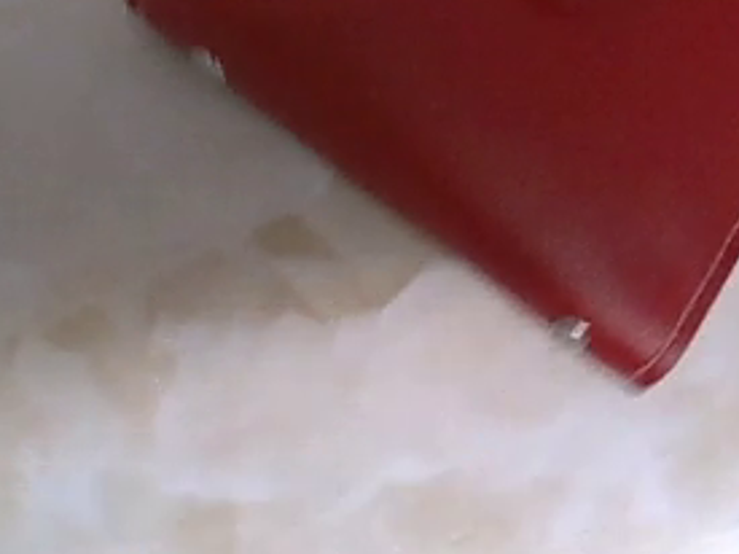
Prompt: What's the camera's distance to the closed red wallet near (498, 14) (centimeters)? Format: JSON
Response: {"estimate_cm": 16.2}

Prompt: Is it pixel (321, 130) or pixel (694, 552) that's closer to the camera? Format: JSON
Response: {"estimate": "pixel (321, 130)"}

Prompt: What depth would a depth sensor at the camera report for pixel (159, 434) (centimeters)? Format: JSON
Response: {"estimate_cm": 17.4}

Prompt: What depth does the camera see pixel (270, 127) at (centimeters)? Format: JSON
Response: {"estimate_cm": 17.4}

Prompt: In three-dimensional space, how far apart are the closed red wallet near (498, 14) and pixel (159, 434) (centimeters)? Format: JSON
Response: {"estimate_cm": 8.6}

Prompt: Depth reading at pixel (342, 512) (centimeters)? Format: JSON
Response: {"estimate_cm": 17.9}

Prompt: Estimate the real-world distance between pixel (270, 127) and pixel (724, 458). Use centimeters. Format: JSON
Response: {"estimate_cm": 9.8}

